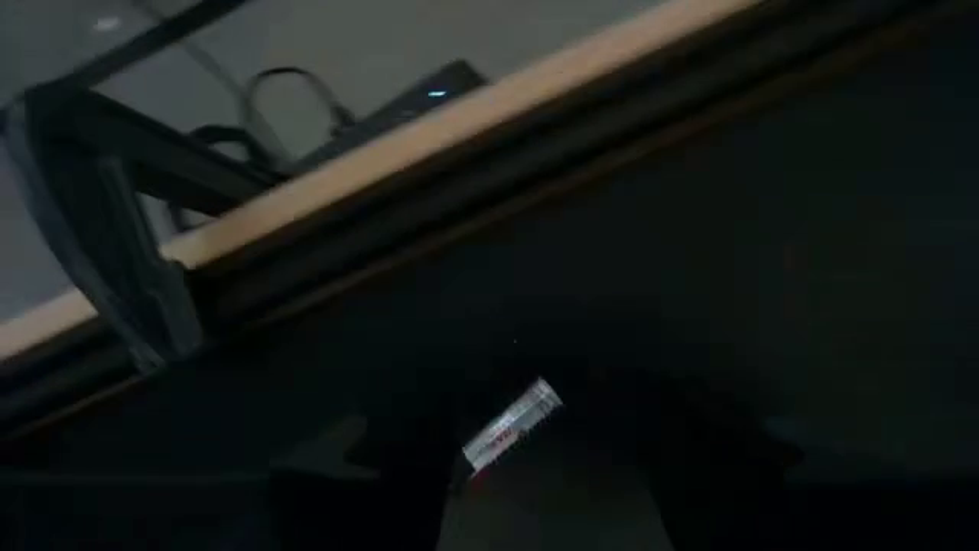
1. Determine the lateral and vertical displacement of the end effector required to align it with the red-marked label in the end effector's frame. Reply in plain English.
Shift 0.1 in left and 1.6 in down.
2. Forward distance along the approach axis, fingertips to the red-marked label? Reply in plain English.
Looks like 1.4 in.
